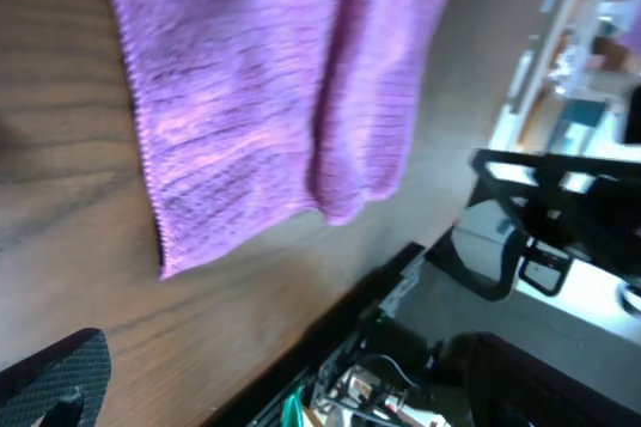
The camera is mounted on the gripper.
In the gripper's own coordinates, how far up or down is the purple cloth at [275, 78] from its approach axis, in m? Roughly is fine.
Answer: 0.05 meters up.
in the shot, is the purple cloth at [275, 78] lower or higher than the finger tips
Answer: Higher.
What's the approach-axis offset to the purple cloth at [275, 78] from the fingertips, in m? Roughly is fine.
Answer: 0.12 meters.
